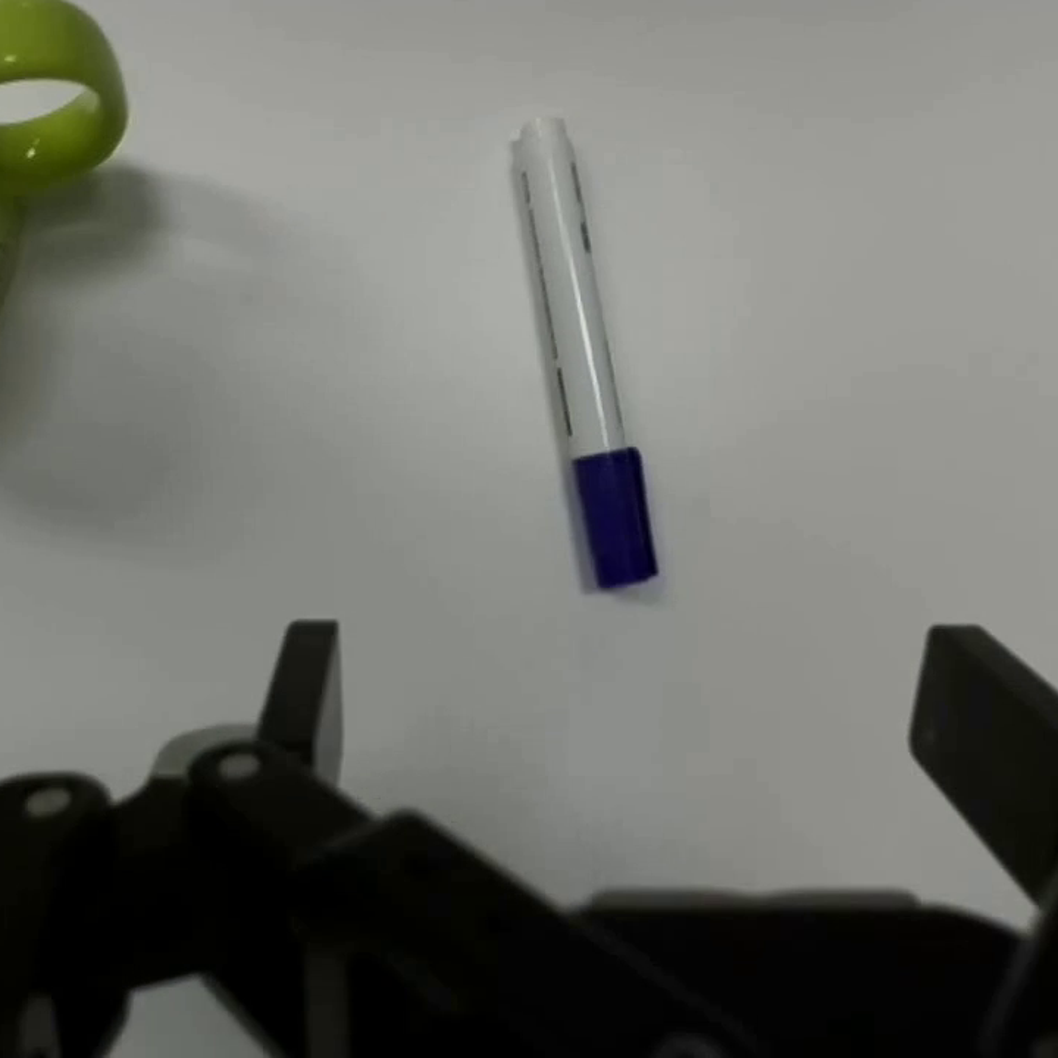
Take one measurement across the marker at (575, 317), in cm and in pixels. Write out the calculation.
Real size: about 13.1 cm
Opposite edges: (534, 120), (630, 583)
Apparent size = sqrt((630 - 534)^2 + (583 - 120)^2) = 473 px
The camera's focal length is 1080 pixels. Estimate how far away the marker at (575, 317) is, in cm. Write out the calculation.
Depth = focal length * real size / apparent size = 1080 * 13.1 / 473 = 29.9 cm
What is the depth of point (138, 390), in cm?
28.9
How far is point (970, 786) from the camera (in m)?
0.145
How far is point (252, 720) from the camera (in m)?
0.291
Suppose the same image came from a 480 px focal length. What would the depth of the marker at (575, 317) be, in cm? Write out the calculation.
Depth = focal length * real size / apparent size = 480 * 13.1 / 473 = 13.3 cm
